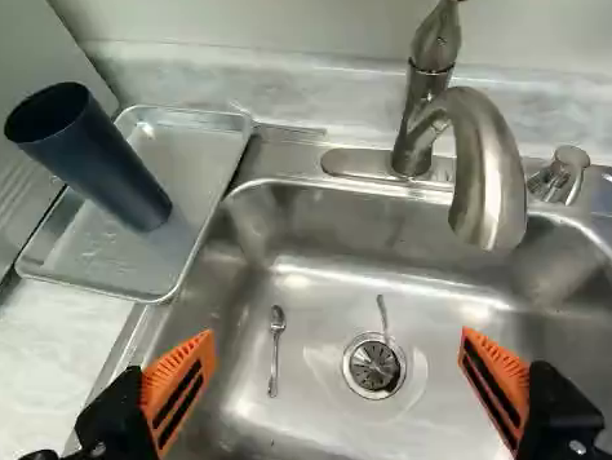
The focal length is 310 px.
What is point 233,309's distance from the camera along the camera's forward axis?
527 mm

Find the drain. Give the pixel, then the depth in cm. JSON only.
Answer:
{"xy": [375, 366], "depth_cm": 51.4}

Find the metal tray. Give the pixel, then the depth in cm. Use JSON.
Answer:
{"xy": [111, 270], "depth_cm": 43.0}

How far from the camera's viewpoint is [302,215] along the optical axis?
0.526 metres

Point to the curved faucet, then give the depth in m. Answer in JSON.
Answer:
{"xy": [492, 171], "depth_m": 0.197}

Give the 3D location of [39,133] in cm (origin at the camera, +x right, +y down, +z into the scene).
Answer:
(-28.5, -10.1, 36.8)

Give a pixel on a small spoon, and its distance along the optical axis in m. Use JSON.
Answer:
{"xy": [275, 343], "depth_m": 0.552}

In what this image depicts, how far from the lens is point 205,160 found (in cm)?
52.1

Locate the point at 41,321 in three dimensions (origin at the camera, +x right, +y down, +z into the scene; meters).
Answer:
(-0.332, 0.116, 0.406)

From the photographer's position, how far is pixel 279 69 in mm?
479

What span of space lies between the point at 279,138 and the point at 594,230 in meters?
0.469

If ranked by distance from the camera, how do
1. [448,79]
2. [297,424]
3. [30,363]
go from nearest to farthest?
[448,79] < [30,363] < [297,424]

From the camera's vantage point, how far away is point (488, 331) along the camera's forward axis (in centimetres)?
50.5

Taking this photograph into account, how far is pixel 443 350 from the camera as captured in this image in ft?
1.654

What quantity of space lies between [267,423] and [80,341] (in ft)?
0.968

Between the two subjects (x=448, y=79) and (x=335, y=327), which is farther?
(x=335, y=327)

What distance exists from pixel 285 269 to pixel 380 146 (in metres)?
0.286

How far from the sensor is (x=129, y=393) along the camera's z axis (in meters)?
0.118

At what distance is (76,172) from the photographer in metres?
0.355

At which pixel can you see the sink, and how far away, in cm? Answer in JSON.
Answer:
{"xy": [323, 442], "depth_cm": 45.9}

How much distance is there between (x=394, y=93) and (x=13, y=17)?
0.471 meters

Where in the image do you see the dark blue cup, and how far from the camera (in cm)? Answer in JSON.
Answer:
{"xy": [116, 176], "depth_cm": 38.1}

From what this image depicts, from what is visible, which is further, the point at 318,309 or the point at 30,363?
the point at 318,309
